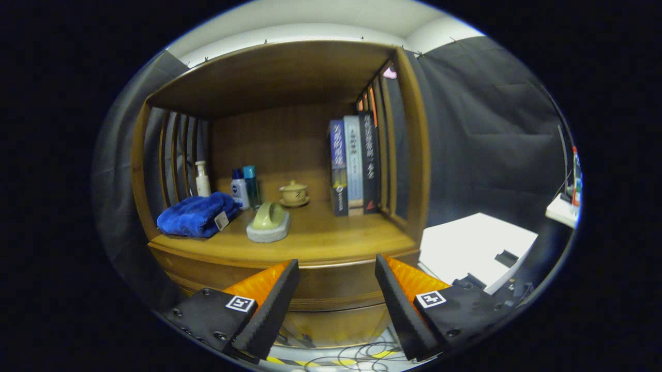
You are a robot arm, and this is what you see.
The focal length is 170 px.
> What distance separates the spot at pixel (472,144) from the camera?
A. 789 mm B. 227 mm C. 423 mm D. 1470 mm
A
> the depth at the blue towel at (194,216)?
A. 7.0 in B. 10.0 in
B
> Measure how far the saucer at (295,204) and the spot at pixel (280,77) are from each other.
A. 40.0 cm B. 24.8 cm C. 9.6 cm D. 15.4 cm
A
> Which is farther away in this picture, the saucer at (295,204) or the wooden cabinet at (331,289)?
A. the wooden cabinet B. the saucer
B
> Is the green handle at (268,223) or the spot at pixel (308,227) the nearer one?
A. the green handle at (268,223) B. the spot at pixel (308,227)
A
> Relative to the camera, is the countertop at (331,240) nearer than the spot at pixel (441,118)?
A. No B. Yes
B
